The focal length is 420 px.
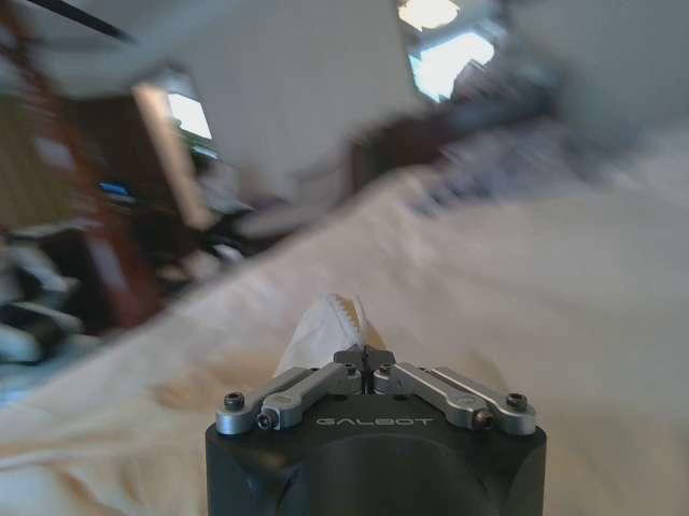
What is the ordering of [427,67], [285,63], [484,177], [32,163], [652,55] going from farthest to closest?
[32,163]
[285,63]
[427,67]
[652,55]
[484,177]

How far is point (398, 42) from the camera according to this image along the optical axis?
325.4cm

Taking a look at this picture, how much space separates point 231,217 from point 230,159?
879mm

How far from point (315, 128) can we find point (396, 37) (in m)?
1.035

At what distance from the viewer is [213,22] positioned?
3904mm

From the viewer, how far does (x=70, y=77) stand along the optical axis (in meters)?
4.336

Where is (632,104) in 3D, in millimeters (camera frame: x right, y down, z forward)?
(1957, -1044, 2776)

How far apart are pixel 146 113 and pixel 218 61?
132.6 cm

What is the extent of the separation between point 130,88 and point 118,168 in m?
0.903

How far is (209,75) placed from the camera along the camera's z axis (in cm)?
414.3

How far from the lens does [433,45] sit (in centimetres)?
313.8

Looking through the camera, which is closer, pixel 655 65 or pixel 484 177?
pixel 484 177

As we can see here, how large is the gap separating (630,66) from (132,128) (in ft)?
15.374

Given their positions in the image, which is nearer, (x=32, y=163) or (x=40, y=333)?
(x=40, y=333)

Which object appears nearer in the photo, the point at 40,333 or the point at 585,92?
the point at 40,333

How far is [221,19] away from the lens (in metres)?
3.860

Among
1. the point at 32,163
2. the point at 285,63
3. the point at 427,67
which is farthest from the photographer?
the point at 32,163

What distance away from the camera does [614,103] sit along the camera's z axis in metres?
2.815

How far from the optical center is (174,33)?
162.80 inches

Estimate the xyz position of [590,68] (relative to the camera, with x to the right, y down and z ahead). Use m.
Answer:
(1.693, -1.300, 2.803)

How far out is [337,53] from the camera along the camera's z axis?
3495 mm

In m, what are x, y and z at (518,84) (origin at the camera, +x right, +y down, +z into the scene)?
(1.118, -1.104, 2.604)

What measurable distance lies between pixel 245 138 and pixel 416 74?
1.824 metres
